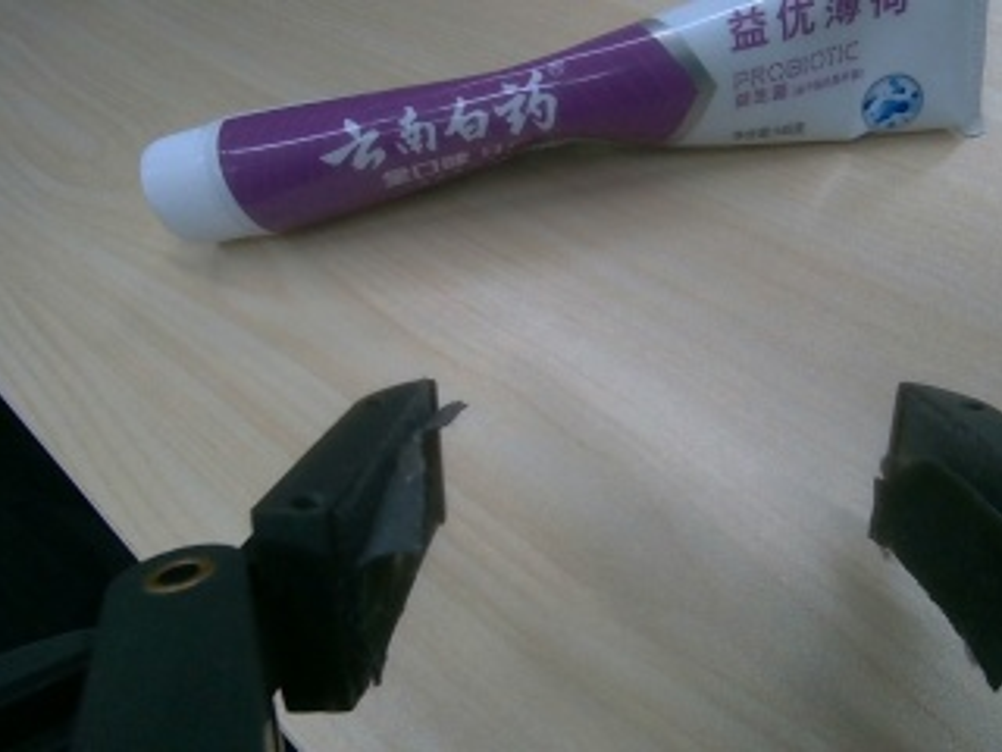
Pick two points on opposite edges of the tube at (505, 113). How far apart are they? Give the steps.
Actual size ≈ 19.2 cm
Edge pixels: (143, 166), (983, 45)
Apparent size = √((983 − 143)² + (166 − 45)²) = 849 px
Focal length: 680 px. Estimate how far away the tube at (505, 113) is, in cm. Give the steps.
Distance = focal length × actual size / apparent size = 680 × 19.2 / 849 = 15.4 cm
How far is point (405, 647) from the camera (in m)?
0.127
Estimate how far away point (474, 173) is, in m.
0.181
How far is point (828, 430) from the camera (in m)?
0.132
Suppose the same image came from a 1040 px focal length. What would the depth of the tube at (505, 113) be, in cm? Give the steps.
Distance = focal length × actual size / apparent size = 1040 × 19.2 / 849 = 23.5 cm
